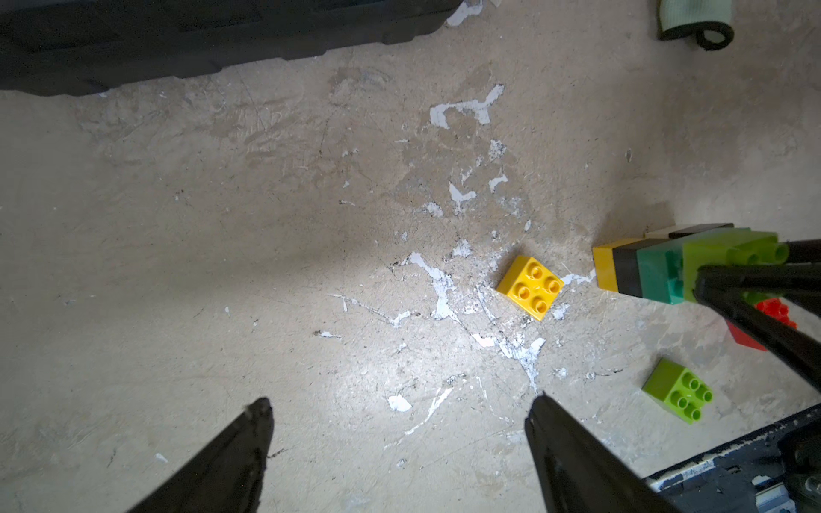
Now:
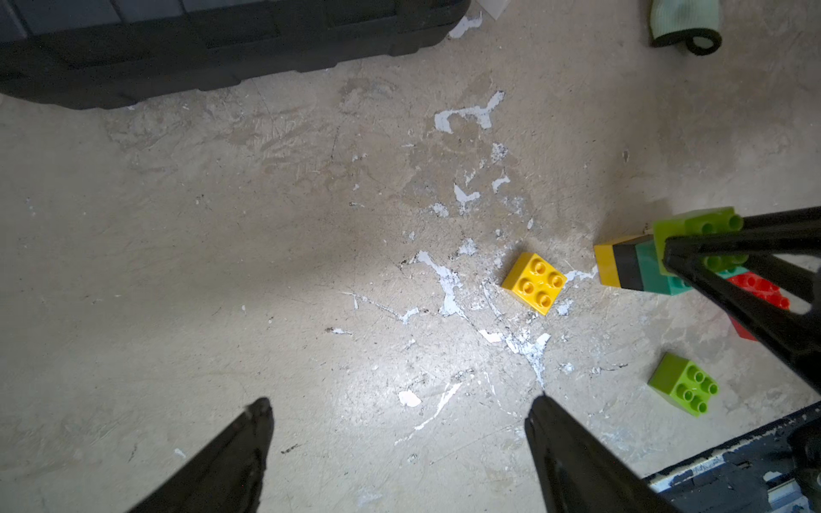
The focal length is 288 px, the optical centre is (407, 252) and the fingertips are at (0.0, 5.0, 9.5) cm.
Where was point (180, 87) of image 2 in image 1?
[155, 74]
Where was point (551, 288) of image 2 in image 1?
[547, 293]
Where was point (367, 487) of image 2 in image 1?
[356, 491]
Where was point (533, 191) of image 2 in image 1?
[531, 191]
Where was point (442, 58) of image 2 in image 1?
[439, 48]
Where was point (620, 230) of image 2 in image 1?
[620, 233]
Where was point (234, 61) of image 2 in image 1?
[213, 46]
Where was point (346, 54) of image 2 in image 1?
[336, 41]
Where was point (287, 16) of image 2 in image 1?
out of view
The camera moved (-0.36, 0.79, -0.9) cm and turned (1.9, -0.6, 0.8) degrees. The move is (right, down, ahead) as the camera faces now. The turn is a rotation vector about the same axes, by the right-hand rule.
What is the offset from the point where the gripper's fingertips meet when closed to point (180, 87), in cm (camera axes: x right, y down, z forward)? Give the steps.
Same point in image 1: (155, 74)
Lens distortion: small
With the camera's turn undone = (155, 74) rotated by (-1.9, 0.6, -0.8) degrees = (163, 92)
Shift in x = 163 - 180 = -17 px
Pixels from centre = 163 - 407 = -244 px
Depth = (focal length · move right - pixels from centre · move ahead) / shift = (288 · (-0.36) - (-244) · (-0.9)) / (-17) = (-103.68 - 219.6) / (-17) = -323.28 / (-17) = 19.0 cm
Right of the camera ≈ -15.0 cm
Down from the camera ≈ -10.1 cm
From the fingertips = (right, down, depth) - fingertips = (-15.0, -10.1, 19.0) - (0.0, 5.0, 9.5) = (-15.0, -15.1, 9.5) cm
If I closed now, would that point be between the fingertips? no
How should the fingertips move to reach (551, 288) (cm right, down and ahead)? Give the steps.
Same point in image 1: (547, 293)
Lens distortion: small
With the camera's turn undone = (547, 293) rotated by (-1.9, 0.6, -0.8) degrees = (552, 301)
Shift in y = 301 - 288 = 13 px
Pixels from centre = 301 - 252 = 49 px
Depth = (focal length · move down - pixels from centre · move ahead) / shift = (288 · 0.79 - 49 · (-0.9)) / 13 = (227.52 - (-44.1)) / 13 = 271.62 / 13 = 20.9 cm
Right of the camera = (x - centre x) · depth / focal length = (551 - 407) · 20.9 / 288 = 10.4 cm
Down from the camera = (y - centre y) · depth / focal length = (288 - 252) · 20.9 / 288 = 2.6 cm
From the fingertips = (right, down, depth) - fingertips = (10.4, 2.6, 20.9) - (0.0, 5.0, 9.5) = (10.4, -2.4, 11.4) cm
If I closed now, would that point be between the fingertips? no
